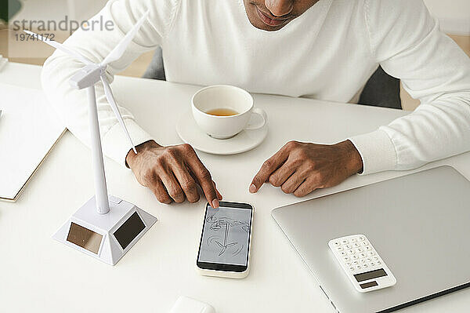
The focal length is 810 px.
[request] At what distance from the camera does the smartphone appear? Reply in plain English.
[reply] The camera sees the smartphone at a depth of 1.17 m.
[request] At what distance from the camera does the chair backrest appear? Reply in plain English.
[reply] The camera sees the chair backrest at a depth of 1.72 m.
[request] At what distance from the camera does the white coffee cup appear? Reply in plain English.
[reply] The camera sees the white coffee cup at a depth of 1.41 m.
